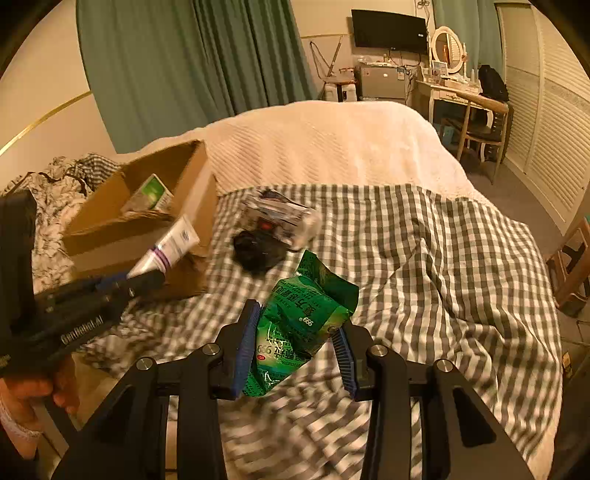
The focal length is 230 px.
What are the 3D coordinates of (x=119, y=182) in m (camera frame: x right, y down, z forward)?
(-0.395, -0.147, 0.383)

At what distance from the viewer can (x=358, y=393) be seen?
0.061 m

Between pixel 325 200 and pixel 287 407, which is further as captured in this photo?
pixel 325 200

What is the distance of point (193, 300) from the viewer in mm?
304

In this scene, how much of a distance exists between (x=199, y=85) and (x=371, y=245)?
7.519 feet

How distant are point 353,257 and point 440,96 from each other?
2079 millimetres

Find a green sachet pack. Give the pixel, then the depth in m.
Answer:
(302, 325), 0.099 m

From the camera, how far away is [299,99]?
2046mm

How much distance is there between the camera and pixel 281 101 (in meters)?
2.130

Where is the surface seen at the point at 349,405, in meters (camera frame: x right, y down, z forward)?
(0.052, 0.150, 0.174)

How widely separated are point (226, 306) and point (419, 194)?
0.335m

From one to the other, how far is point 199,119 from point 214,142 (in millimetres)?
1610

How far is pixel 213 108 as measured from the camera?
1917mm

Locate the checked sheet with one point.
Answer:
(424, 259)

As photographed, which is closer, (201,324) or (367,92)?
(201,324)

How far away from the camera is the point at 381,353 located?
0.235 feet

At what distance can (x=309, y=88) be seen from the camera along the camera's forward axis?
1.931 meters

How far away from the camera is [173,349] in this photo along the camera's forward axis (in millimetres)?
246

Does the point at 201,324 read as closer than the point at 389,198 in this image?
Yes
